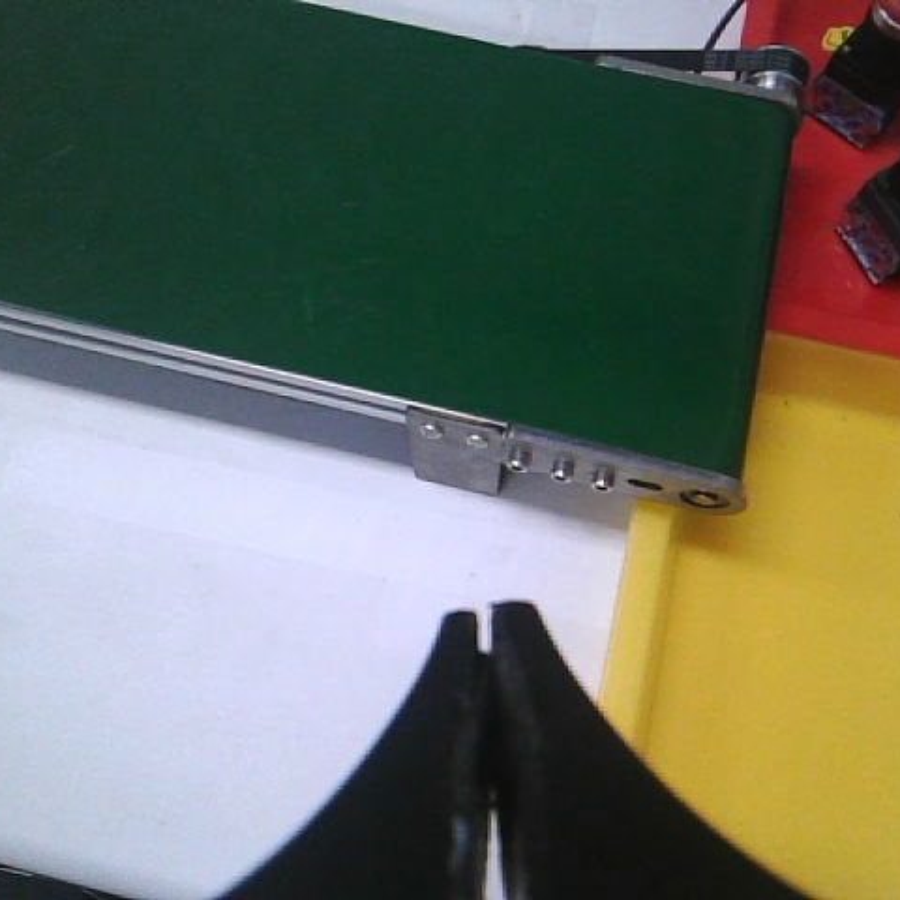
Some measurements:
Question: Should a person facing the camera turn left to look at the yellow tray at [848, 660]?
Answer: Yes

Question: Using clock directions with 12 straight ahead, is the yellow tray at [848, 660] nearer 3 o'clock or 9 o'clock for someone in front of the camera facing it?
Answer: 9 o'clock

